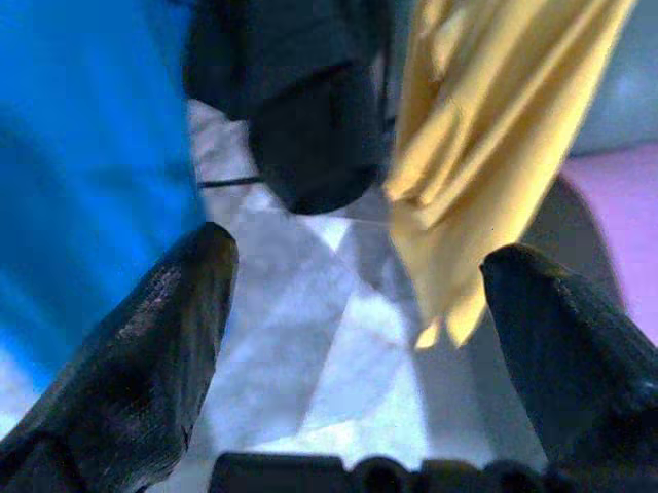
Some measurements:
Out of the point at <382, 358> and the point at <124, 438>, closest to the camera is the point at <124, 438>.
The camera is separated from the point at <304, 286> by 805 mm.
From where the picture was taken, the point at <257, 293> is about 791 mm away.
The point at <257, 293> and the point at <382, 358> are 263 mm apart.
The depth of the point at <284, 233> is 875 mm.
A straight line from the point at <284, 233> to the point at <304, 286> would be 133 mm long.
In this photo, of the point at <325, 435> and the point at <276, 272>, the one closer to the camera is the point at <325, 435>.
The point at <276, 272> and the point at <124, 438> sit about 765 mm from each other.
